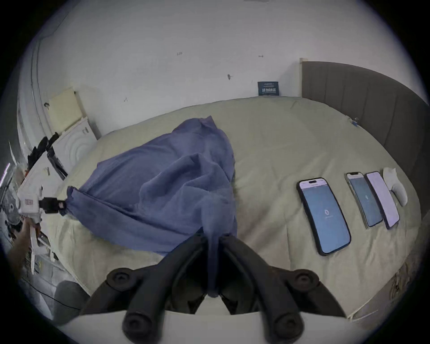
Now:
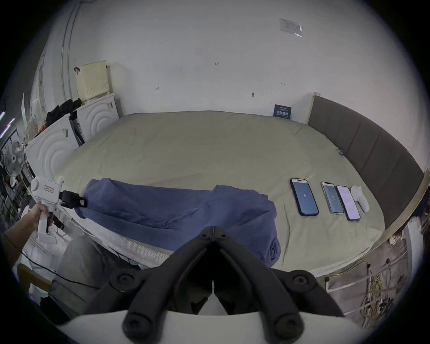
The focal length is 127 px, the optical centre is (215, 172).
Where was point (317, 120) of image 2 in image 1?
[313, 89]
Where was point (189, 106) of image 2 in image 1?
[162, 109]
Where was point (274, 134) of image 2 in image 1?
[262, 115]
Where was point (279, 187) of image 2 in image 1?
[279, 205]
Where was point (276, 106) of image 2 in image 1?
[259, 83]
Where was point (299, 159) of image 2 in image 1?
[304, 142]
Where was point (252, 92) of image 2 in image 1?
[228, 74]
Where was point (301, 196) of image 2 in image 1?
[321, 215]
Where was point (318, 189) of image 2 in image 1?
[344, 189]
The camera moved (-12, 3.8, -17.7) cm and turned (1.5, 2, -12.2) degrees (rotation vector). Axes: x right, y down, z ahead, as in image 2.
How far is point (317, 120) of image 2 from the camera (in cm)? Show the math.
In image 1: (313, 89)
Lens distortion: too large to triangulate
Estimated depth ≈ 77.8 cm
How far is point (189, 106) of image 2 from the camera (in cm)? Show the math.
In image 1: (162, 109)
Lens distortion: too large to triangulate
Estimated depth ≈ 116.7 cm
